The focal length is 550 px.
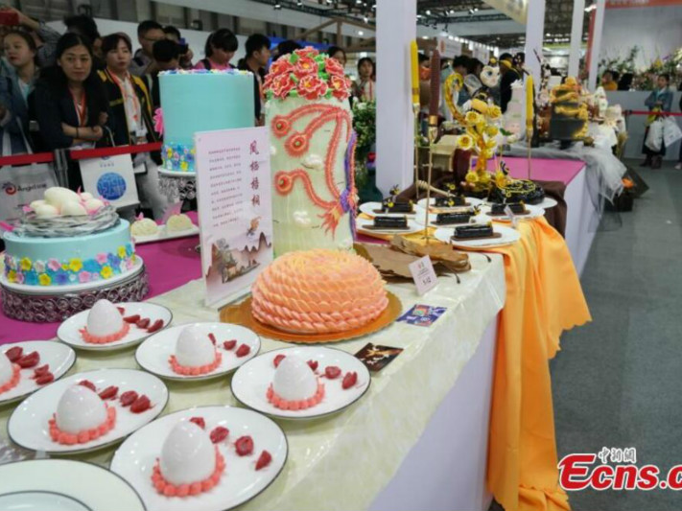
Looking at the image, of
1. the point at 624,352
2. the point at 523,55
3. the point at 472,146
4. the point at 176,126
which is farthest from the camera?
the point at 523,55

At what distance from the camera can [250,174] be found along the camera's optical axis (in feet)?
3.22

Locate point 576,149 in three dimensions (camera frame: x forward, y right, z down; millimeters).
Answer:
(3193, 1377, -622)

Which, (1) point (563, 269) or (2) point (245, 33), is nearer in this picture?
(1) point (563, 269)

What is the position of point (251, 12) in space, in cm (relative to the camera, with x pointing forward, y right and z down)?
(880, -143, -389)

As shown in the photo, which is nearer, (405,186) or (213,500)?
(213,500)

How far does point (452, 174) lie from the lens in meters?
1.98

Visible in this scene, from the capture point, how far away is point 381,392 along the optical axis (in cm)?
71

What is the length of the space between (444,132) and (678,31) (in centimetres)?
1047

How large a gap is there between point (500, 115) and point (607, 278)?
187cm

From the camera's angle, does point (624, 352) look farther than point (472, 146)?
Yes

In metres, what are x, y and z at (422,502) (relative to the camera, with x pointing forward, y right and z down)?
(0.98, 0.15, 0.44)

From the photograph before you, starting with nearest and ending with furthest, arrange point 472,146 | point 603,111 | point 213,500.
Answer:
point 213,500 < point 472,146 < point 603,111

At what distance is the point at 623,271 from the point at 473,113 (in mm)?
2213

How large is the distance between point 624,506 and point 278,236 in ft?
4.12

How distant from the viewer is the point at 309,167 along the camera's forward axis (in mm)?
1098

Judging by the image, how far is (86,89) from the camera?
2303mm

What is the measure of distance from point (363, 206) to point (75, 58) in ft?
4.63

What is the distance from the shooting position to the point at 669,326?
266cm

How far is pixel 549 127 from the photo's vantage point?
3270 millimetres

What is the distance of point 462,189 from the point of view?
1.92 meters

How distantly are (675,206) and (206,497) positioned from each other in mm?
5982

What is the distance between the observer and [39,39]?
2718mm
